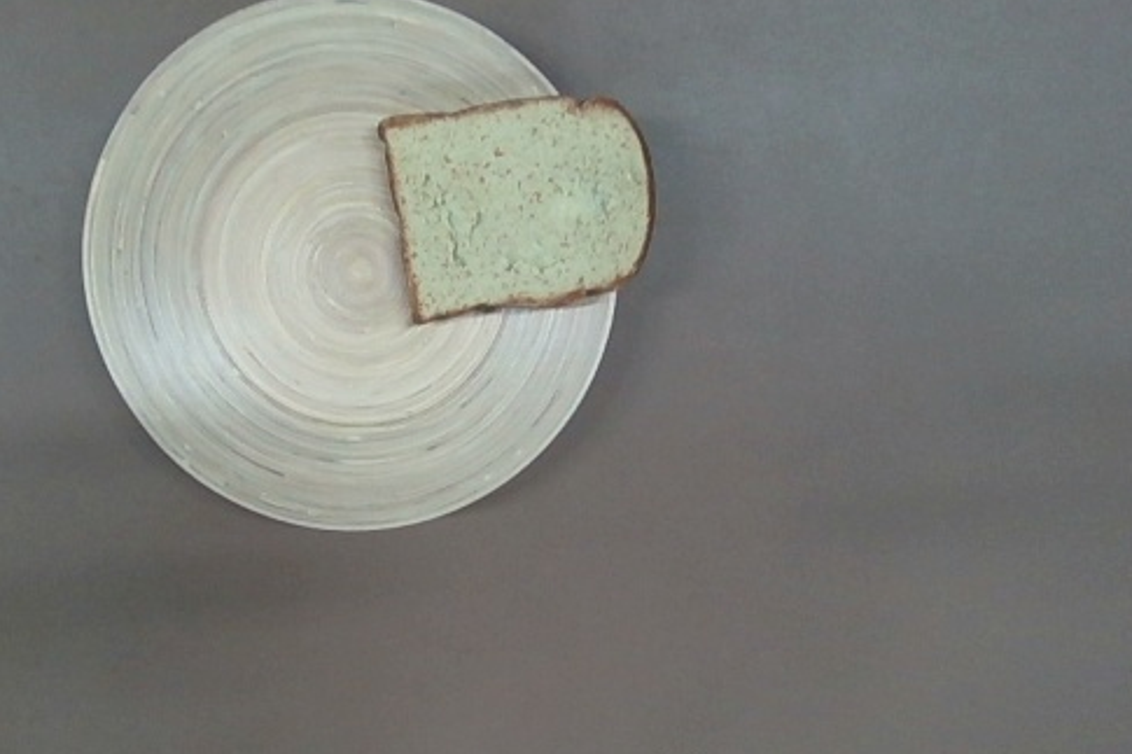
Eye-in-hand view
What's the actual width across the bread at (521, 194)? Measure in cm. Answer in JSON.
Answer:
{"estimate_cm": 13.9}
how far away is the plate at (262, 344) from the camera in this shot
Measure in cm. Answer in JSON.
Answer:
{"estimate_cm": 54.3}
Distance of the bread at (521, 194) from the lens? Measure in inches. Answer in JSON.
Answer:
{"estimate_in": 19.2}
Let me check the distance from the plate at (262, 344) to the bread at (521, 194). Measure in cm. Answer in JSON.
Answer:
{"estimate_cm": 17.8}
